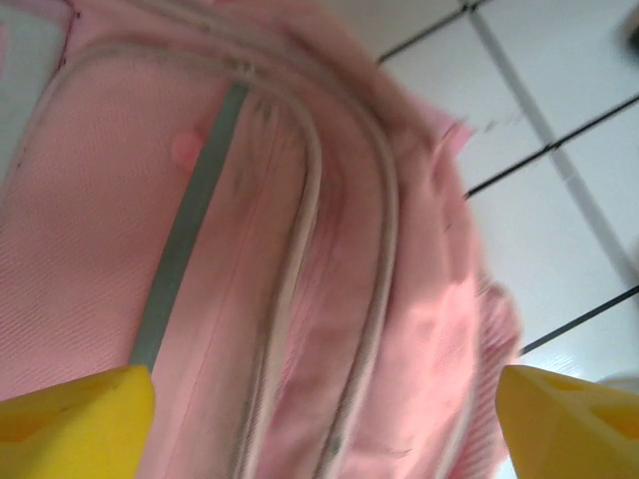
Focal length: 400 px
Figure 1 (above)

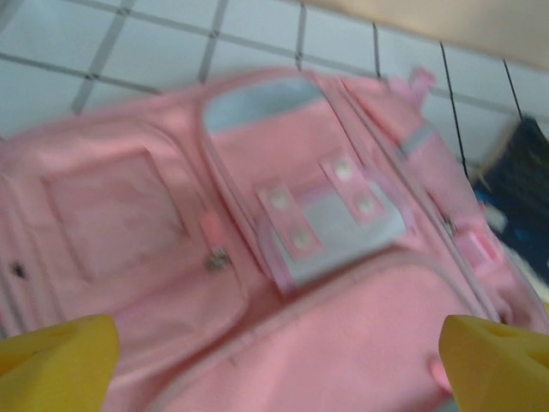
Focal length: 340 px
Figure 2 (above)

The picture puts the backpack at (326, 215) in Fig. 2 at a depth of 0.251 m.
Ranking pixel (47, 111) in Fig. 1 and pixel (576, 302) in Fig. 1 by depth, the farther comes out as pixel (576, 302) in Fig. 1.
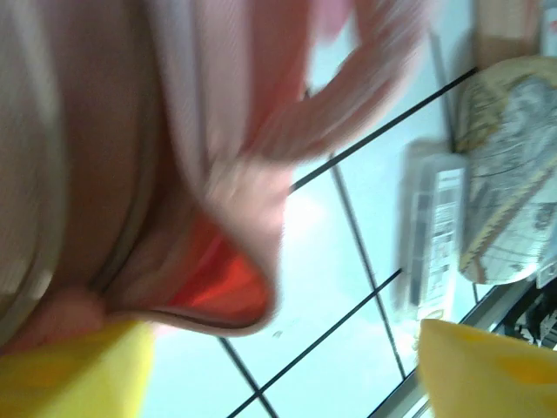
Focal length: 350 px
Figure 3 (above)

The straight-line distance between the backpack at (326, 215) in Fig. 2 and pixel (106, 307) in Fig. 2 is 0.156 m.
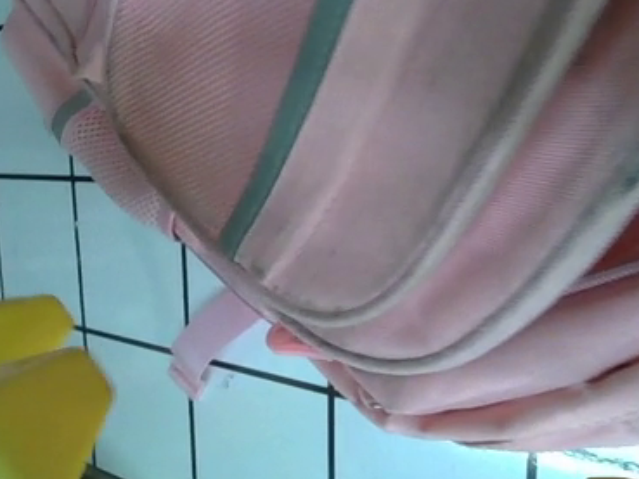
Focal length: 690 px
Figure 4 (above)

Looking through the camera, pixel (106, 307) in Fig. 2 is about 0.197 m away.
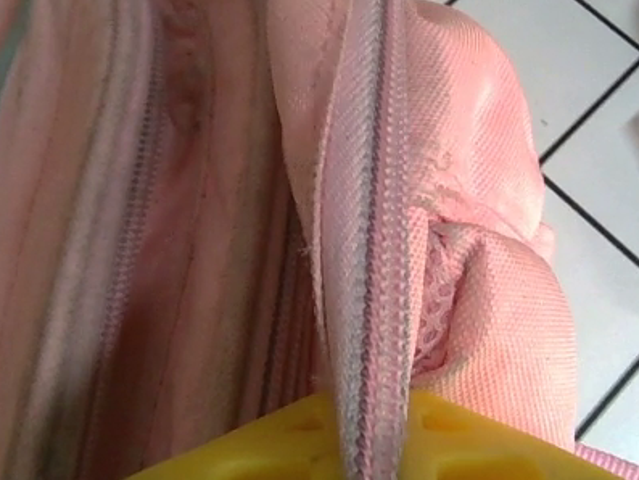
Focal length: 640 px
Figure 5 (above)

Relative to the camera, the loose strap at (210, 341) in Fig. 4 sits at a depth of 0.372 m.
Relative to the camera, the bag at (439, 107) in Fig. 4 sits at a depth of 0.156 m.
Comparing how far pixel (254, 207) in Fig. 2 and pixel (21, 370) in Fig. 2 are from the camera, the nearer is pixel (21, 370) in Fig. 2.
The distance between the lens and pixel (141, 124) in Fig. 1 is 0.164 m.
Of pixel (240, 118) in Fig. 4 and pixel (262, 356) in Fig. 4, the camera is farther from pixel (262, 356) in Fig. 4.
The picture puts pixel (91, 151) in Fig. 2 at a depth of 0.229 m.
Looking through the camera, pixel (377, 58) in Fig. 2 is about 0.423 m away.
